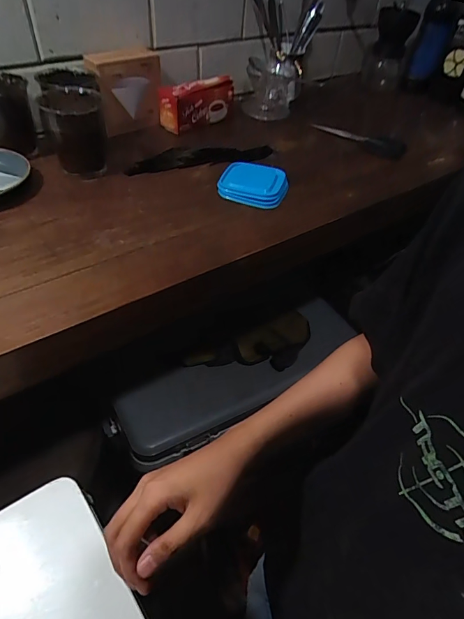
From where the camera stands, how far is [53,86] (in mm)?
575

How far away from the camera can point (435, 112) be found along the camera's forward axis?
2.915ft

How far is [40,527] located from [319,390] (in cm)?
34.0

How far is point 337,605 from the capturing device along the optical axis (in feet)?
1.059

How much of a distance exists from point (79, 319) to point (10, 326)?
66 mm

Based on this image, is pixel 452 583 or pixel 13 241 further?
pixel 13 241

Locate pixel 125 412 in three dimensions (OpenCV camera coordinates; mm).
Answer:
(-172, 167, 646)

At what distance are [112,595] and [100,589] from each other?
0.014 m

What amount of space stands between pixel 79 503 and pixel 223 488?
22.2cm

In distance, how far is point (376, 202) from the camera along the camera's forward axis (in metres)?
0.639

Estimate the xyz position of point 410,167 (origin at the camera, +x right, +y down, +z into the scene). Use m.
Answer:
(0.325, -0.258, 0.742)

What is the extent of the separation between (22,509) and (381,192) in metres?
0.666

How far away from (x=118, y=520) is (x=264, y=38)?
2.832ft

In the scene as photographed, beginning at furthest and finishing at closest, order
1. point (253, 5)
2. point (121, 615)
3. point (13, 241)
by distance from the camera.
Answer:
1. point (253, 5)
2. point (13, 241)
3. point (121, 615)

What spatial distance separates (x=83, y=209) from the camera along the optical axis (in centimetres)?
56.7

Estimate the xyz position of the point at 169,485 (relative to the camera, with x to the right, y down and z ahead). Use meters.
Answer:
(-0.052, 0.146, 0.329)

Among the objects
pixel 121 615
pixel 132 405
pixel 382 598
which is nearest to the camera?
pixel 382 598

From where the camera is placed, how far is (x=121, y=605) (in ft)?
1.317

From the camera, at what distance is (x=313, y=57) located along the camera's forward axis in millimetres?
929

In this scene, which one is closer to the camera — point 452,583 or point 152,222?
point 452,583

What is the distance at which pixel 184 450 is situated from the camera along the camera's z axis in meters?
0.651

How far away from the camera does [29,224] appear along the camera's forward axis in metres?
0.531

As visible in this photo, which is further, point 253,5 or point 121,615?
point 253,5
